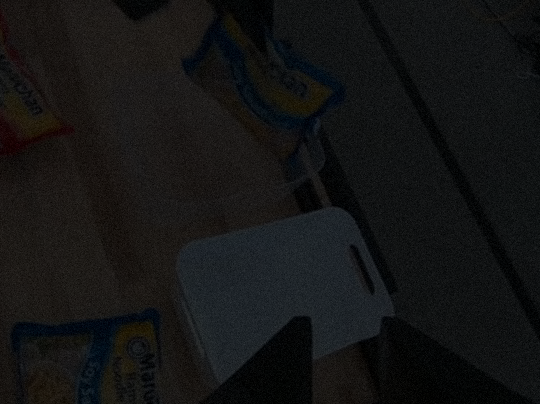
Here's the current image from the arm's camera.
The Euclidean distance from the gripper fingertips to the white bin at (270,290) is 40.7cm.
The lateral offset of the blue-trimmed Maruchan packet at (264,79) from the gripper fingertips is 4.4cm left.
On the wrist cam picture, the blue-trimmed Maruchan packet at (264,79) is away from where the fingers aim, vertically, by 5.7cm up.
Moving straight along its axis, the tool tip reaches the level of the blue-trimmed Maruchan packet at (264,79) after 34.3cm.
